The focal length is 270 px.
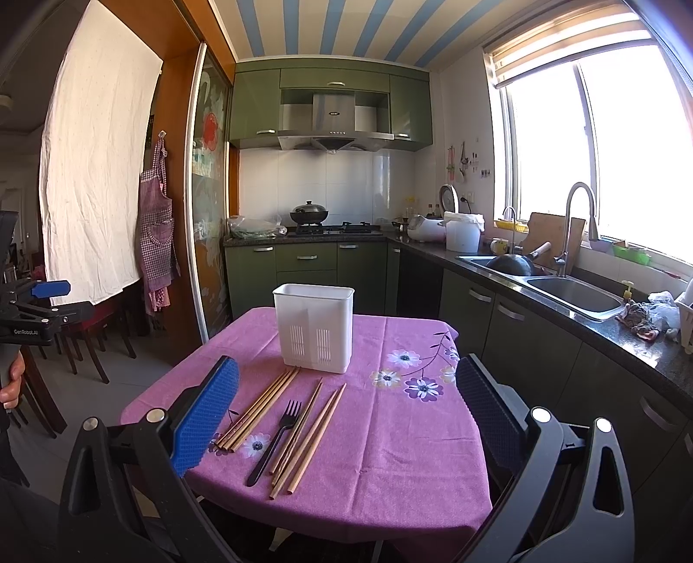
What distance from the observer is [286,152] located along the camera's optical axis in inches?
88.03

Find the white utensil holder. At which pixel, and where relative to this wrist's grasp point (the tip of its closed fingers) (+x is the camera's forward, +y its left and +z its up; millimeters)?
(314, 331), offset (349, 55, -47)

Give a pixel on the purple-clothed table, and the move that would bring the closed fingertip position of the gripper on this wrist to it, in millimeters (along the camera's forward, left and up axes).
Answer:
(390,451), offset (185, -63, -191)

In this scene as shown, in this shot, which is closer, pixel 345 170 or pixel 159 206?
pixel 159 206

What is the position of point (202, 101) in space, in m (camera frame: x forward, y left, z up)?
(1.233, 0.912, 1.186)

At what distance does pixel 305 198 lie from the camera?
2.384 meters

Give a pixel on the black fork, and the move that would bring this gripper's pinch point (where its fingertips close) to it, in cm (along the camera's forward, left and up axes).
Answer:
(277, 435), offset (20.6, 9.7, -18.0)

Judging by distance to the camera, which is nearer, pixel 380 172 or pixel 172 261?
pixel 172 261

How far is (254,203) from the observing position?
7.600 feet

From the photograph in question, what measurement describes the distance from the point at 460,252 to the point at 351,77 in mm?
1732

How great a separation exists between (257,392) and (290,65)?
239.2 centimetres

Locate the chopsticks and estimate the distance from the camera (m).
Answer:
(260, 409), 0.389 m

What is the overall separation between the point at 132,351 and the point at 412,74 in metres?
3.364

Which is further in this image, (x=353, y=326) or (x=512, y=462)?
(x=353, y=326)

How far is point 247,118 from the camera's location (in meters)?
1.759

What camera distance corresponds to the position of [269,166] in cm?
224.6

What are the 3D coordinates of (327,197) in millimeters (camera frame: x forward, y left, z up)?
(2418, 159, 832)

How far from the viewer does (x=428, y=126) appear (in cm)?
198.5

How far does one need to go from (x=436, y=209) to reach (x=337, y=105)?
49.05 inches

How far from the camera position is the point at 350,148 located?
90.15 inches

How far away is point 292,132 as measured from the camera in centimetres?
180.1
